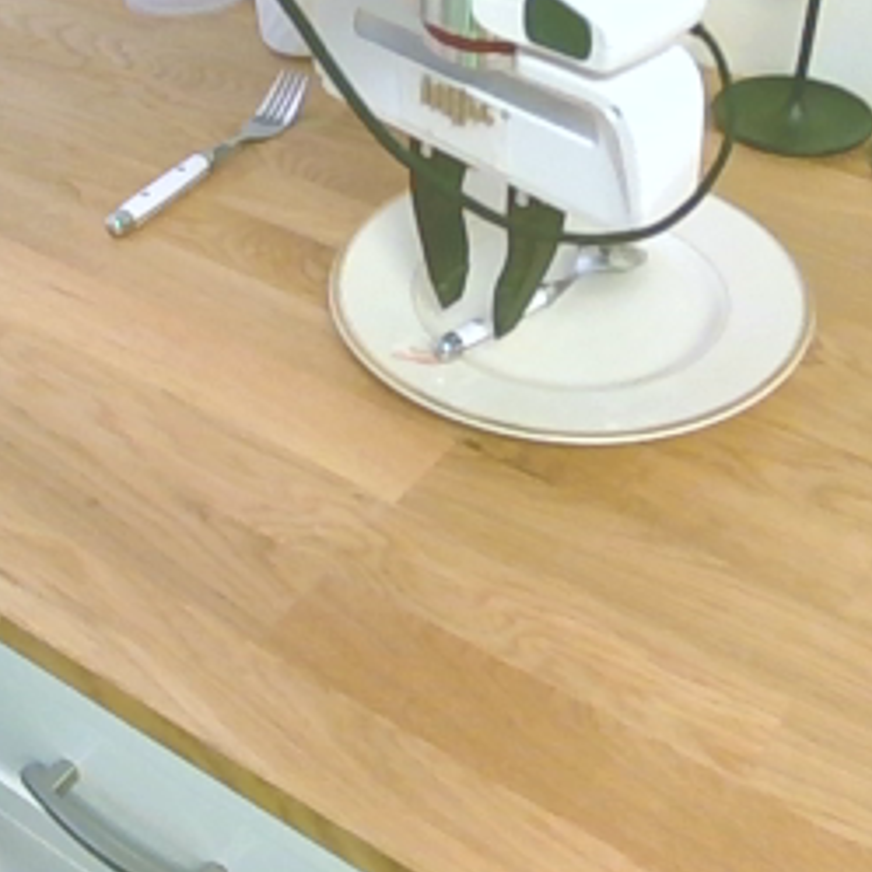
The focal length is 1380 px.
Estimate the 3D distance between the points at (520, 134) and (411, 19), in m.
0.071
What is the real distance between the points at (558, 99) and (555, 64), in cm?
2.7
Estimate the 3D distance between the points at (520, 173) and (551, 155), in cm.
2.2
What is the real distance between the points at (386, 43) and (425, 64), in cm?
2.5
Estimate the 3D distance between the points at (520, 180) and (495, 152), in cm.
1.6
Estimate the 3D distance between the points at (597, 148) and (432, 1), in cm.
8.8
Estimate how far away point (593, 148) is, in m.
0.555
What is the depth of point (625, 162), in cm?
54.3
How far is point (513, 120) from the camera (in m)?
0.580
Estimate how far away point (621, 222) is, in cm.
56.3
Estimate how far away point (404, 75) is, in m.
0.615
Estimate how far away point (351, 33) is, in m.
0.627
